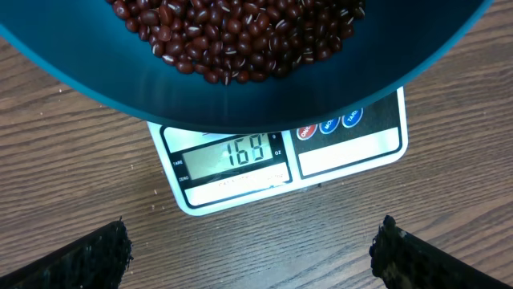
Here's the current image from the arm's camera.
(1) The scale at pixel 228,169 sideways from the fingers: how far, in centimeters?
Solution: Something like 1.7 cm left.
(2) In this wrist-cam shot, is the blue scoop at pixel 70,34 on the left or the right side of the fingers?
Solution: The blue scoop at pixel 70,34? left.
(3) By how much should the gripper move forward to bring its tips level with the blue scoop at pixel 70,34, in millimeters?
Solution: 22 mm ahead.
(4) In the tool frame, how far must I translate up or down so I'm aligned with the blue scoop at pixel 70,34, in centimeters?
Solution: It's 6.8 cm up in the gripper's frame.
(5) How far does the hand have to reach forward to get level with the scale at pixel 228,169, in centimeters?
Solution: Around 6.7 cm forward.
